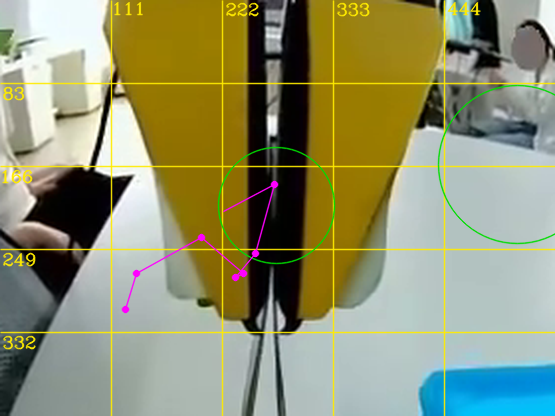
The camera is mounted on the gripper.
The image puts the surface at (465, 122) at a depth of 215.4 centimetres.
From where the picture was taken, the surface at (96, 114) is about 368.2 centimetres away.
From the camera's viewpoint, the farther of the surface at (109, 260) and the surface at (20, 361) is the surface at (109, 260).
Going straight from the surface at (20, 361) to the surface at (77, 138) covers 323.8 centimetres.
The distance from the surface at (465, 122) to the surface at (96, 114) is 314.9 centimetres.
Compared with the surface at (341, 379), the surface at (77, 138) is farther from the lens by 283.9 centimetres.
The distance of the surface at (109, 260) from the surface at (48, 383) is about 12.6 centimetres.
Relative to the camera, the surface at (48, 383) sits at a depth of 19.6 centimetres.
